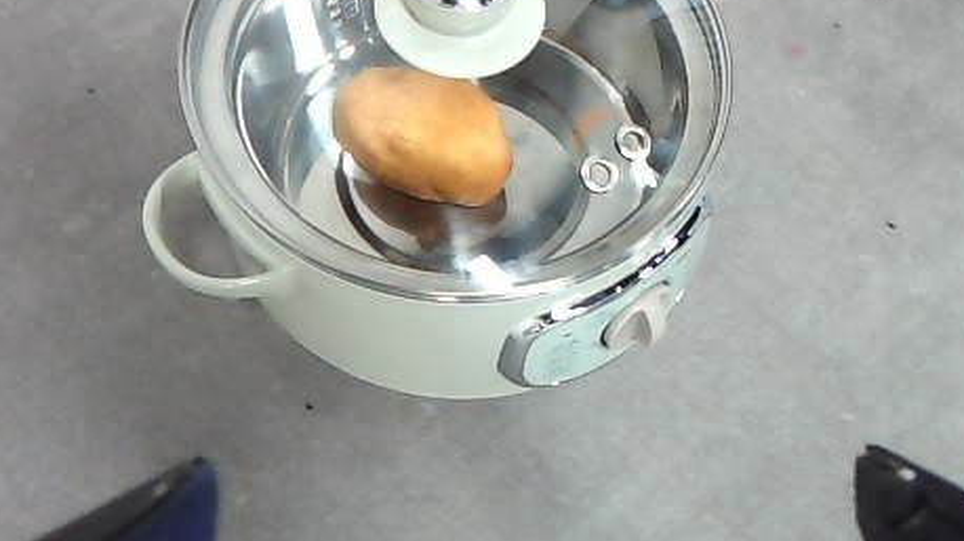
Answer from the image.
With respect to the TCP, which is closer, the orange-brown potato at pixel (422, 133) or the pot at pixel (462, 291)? Pretty sure it's the pot.
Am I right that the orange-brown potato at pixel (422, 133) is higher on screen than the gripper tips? Yes.
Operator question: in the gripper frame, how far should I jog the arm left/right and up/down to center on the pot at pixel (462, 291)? Move 1.2 inches left and 2.4 inches down.
